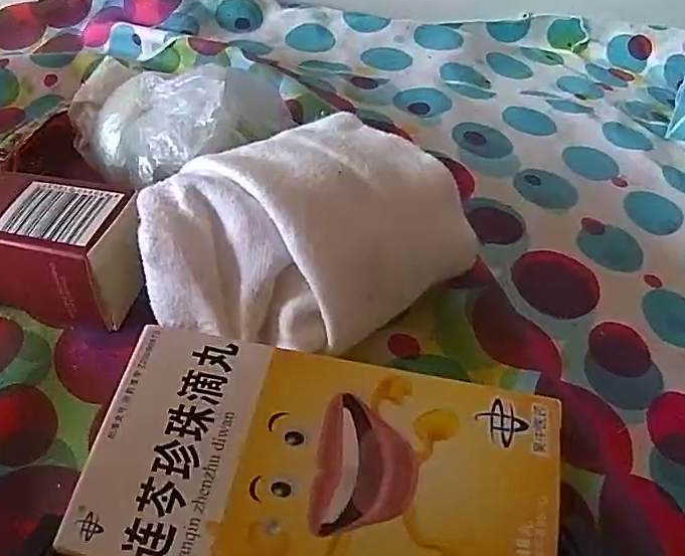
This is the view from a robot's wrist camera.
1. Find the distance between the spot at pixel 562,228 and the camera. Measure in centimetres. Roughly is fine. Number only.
20
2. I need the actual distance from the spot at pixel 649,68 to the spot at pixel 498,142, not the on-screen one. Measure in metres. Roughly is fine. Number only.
0.16
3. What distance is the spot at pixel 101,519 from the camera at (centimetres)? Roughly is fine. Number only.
9
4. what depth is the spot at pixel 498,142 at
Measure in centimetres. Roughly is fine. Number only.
24
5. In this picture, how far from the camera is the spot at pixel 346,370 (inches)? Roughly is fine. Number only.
4
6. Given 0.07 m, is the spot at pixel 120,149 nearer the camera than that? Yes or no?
no
